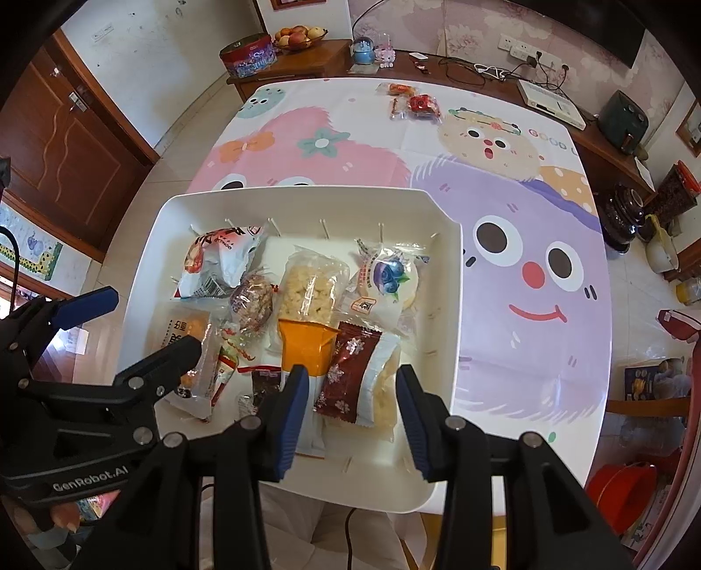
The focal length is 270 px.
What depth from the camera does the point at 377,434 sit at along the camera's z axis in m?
0.23

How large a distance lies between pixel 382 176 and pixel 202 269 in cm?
24.1

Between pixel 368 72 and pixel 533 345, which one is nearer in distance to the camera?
pixel 533 345

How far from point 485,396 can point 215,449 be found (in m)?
0.25

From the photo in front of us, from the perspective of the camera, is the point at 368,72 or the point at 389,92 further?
the point at 368,72

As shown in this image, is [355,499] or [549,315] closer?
[355,499]

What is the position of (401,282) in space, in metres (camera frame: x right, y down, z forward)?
(0.044, -0.017, 0.231)

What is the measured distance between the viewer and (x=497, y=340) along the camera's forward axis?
0.25m

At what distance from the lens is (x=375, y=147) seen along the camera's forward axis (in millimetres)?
333

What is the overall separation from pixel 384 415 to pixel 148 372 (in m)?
0.19

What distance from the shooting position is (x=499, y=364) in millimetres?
240

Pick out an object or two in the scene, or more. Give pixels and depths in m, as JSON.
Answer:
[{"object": "orange packet", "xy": [307, 346], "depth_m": 0.218}, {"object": "dark red packet", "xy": [345, 372], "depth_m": 0.209}]

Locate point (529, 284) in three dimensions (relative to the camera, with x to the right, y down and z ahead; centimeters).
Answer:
(20.2, -2.0, 25.7)

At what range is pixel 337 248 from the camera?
291 mm

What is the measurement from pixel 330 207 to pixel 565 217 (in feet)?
1.06

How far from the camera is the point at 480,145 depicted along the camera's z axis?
12.55 inches

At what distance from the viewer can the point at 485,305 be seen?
0.846 ft

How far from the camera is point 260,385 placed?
0.787 feet
